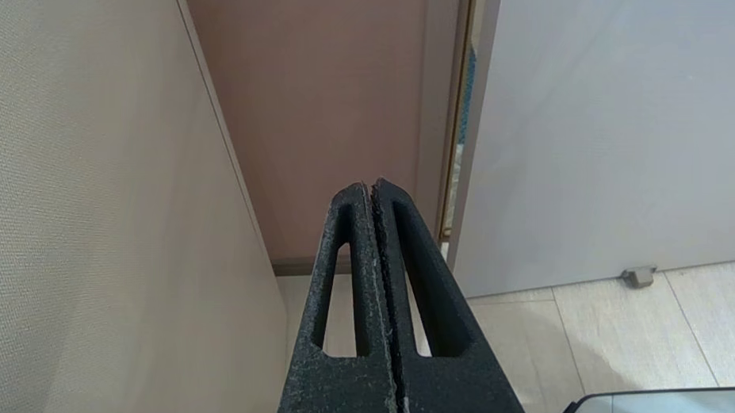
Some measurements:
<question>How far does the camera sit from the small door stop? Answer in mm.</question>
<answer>872 millimetres</answer>
